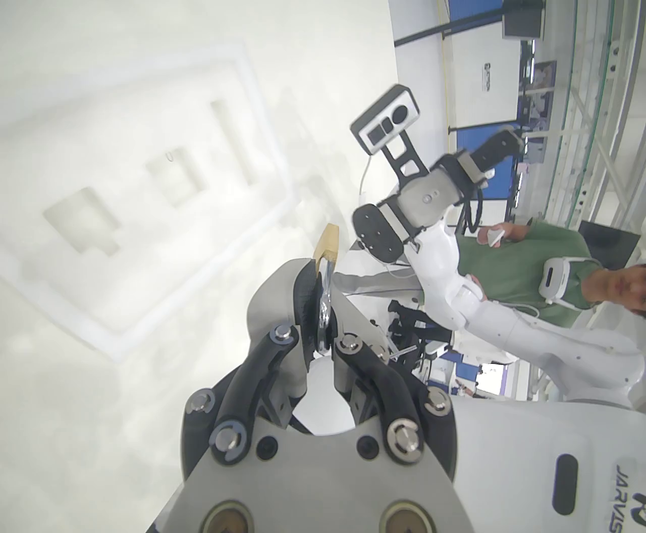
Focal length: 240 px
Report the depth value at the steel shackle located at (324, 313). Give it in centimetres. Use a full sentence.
The z-distance from the camera to the steel shackle located at (324, 313) is 10.6 cm.
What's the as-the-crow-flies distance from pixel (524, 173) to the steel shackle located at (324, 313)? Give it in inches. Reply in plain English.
Straight-line distance, pixel (524, 173) to the steel shackle located at (324, 313): 229.3 in.
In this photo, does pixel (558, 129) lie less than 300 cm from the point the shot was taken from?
no
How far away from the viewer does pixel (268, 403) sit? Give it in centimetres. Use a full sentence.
The camera is separated from pixel (268, 403) by 7.6 cm.
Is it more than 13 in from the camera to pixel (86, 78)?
no
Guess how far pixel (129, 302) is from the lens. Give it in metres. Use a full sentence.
From the viewpoint of this photo, pixel (129, 302) is 0.219 m away.
